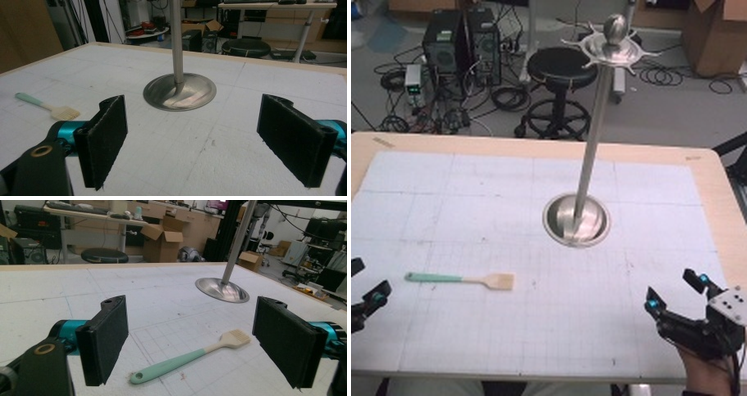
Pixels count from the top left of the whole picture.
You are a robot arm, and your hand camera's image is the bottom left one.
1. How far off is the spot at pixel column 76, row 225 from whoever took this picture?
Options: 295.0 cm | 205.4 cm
205.4 cm
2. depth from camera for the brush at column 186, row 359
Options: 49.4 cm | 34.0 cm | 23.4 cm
23.4 cm
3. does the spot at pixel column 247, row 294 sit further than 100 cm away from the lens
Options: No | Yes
No
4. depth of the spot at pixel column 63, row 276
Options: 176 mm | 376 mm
376 mm
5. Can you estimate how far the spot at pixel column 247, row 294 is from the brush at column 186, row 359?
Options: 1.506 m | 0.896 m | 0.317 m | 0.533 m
0.317 m
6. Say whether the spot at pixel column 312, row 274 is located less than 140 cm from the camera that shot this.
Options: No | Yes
No
